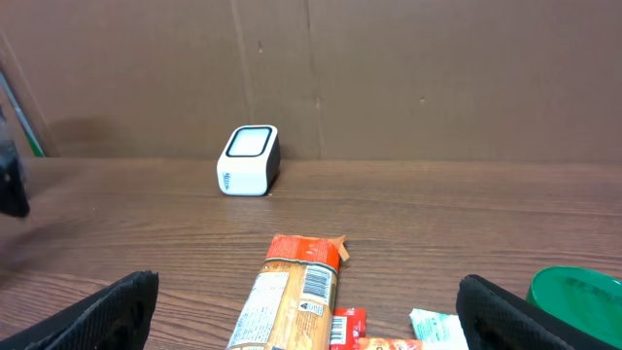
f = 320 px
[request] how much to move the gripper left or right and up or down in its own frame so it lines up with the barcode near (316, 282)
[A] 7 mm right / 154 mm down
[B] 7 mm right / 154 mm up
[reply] [A] 7 mm right / 154 mm down
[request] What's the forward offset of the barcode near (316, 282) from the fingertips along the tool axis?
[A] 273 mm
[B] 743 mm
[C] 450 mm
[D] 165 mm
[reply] [D] 165 mm
